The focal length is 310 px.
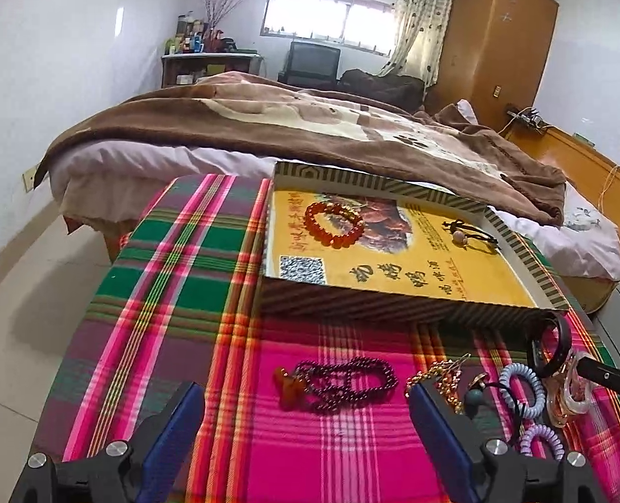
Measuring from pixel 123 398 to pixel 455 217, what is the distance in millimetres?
457

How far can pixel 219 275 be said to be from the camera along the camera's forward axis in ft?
0.802

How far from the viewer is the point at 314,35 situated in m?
2.258

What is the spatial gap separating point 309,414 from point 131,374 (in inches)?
4.45

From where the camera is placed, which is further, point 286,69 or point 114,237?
point 286,69

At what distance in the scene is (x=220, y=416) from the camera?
0.490 feet

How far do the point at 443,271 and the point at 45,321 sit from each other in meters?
1.069

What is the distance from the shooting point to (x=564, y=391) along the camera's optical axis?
0.534 feet

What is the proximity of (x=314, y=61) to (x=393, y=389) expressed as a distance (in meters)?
2.725

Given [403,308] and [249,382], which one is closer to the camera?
[249,382]

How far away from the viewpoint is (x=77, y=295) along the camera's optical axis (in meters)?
0.801

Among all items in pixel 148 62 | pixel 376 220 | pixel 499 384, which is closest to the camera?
pixel 499 384

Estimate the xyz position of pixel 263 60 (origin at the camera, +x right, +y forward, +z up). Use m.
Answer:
(-0.394, 2.306, 1.694)

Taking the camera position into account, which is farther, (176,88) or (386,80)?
(386,80)

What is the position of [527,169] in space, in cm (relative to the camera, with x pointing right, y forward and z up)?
(104.4, 119.7, 44.8)

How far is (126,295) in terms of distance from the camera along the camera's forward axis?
0.207 m

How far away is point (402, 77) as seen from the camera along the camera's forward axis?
2.257 m

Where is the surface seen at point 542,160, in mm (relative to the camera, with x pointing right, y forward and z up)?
(1476, 1509, 659)

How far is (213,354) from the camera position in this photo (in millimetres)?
182

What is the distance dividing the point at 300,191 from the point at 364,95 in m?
2.135

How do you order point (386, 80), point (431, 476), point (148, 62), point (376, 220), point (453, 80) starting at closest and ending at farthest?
1. point (431, 476)
2. point (376, 220)
3. point (148, 62)
4. point (453, 80)
5. point (386, 80)

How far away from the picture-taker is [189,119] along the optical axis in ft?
2.235

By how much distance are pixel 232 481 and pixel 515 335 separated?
0.279m
